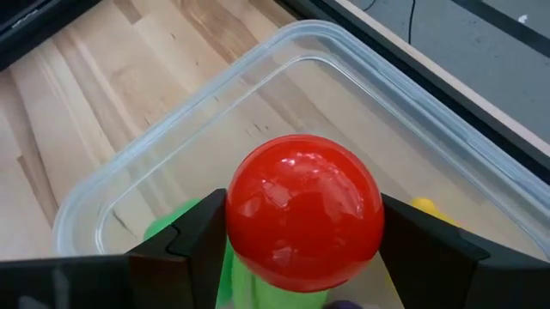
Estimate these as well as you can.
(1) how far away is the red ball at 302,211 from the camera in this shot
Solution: It's 80 millimeters away.
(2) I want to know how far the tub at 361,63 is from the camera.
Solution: Looks like 139 millimeters.
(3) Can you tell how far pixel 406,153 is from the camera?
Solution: Roughly 181 millimeters.
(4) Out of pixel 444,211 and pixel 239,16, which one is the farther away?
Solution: pixel 239,16
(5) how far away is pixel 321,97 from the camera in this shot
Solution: Looks like 205 millimeters.
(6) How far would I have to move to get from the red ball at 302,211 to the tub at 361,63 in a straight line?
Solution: Just about 92 millimeters.
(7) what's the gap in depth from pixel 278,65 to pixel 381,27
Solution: Something like 54 millimeters.
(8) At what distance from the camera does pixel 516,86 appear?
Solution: About 1021 millimeters from the camera.
